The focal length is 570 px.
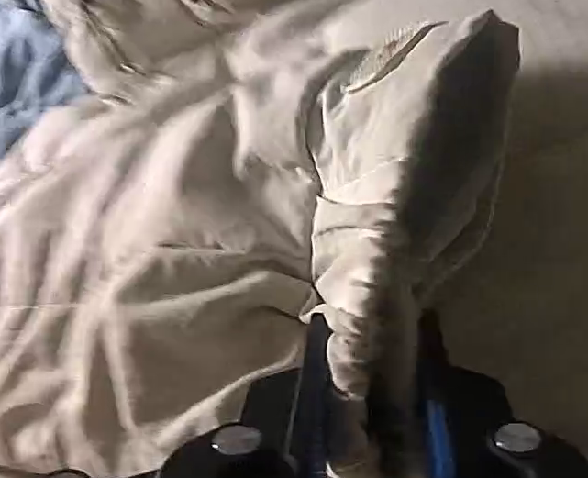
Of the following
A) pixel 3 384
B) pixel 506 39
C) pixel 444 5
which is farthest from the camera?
pixel 3 384

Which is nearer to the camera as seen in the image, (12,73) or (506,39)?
(506,39)

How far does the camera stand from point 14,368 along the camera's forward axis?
0.24m

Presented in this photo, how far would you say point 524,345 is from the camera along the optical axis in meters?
0.12

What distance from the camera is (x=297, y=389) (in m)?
0.09

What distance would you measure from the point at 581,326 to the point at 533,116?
0.06 metres

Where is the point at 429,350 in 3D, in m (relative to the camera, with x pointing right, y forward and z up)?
(0.025, 0.102, -0.021)

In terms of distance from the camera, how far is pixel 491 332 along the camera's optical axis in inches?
5.07

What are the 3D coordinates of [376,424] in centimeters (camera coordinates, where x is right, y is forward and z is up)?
(1.5, 10.5, -3.6)

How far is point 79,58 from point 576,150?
36.4 cm

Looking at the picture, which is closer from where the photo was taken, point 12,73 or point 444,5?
point 444,5

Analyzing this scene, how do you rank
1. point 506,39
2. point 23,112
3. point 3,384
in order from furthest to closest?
point 23,112, point 3,384, point 506,39

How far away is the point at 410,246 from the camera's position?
109 millimetres

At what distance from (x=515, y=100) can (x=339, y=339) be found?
0.303 ft

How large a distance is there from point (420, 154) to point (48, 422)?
0.625 ft

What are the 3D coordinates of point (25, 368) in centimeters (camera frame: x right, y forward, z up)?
(-12.5, 23.7, -6.0)

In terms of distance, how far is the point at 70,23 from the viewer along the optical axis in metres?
0.37

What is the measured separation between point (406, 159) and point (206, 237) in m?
0.12

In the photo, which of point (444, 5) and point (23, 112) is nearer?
point (444, 5)

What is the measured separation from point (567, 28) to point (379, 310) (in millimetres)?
110

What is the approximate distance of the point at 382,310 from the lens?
0.10 metres

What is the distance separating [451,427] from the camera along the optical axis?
8.0cm

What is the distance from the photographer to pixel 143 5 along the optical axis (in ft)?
1.06
